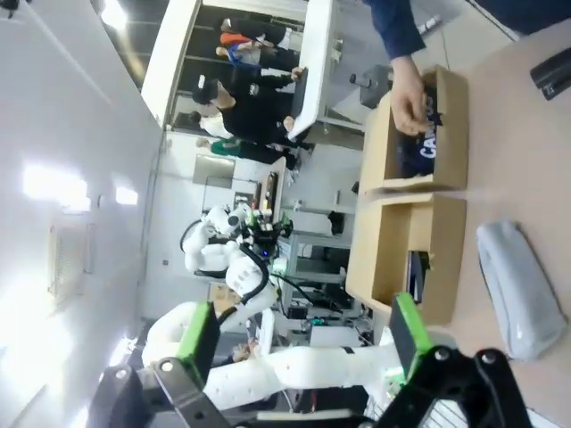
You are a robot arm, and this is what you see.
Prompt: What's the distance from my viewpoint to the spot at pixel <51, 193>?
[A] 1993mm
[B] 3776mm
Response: A

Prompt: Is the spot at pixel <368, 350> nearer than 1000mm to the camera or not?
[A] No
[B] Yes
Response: B

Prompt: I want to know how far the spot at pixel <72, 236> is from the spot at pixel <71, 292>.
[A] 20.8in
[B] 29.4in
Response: A

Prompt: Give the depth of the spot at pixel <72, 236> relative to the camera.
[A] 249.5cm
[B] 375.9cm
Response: A

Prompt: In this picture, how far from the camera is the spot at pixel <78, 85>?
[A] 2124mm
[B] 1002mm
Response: A

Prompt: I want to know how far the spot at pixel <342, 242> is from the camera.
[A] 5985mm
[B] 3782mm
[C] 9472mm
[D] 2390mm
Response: D

